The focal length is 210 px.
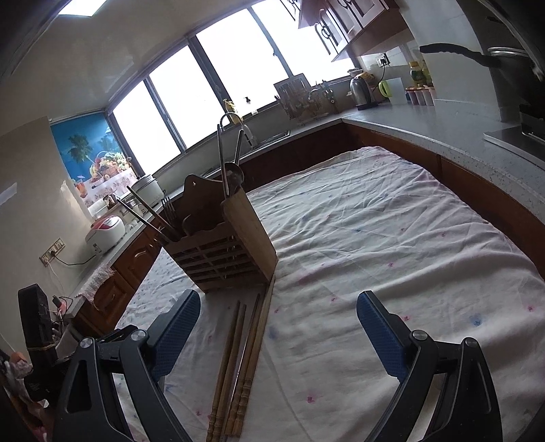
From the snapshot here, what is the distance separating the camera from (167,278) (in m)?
0.453

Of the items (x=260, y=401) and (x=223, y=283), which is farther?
(x=223, y=283)

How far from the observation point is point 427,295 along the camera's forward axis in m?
0.161

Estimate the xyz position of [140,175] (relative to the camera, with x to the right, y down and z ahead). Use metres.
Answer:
(-1.532, -0.642, 1.929)

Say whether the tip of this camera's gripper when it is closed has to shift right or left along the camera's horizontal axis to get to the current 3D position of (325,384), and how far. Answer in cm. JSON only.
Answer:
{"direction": "right", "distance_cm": 4.2}

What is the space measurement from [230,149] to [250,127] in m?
0.269

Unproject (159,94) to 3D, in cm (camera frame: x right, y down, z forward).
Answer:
(-116.8, -138.3, 150.6)

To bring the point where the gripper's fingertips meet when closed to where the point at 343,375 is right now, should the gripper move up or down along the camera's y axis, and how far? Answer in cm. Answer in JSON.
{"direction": "down", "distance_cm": 8.7}

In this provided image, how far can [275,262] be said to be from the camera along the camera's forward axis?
31.8cm

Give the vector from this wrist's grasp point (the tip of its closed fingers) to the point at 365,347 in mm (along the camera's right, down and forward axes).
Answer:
(79, 67, 28)

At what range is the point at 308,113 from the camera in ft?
4.513

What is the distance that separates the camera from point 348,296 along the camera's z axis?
0.702 feet

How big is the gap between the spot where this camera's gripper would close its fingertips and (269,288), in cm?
15.7

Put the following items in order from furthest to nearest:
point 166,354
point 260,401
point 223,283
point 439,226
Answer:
point 223,283 > point 439,226 > point 260,401 > point 166,354

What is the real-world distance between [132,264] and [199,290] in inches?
39.85

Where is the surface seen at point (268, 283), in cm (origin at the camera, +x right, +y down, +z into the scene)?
(-1.1, 7.2, 29.0)

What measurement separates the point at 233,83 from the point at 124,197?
1.486 m

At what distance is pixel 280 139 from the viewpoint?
1173 mm

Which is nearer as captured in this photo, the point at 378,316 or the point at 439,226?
the point at 378,316

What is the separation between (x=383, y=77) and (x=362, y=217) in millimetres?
1516

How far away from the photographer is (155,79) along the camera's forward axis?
141.3 cm

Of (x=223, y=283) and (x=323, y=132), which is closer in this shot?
(x=223, y=283)

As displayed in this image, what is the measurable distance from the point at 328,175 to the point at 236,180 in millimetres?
319

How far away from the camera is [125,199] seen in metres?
1.496

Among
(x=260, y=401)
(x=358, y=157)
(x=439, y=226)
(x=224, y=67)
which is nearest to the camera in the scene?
(x=260, y=401)

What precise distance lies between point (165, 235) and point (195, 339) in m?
0.165

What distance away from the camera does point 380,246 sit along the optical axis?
0.247m
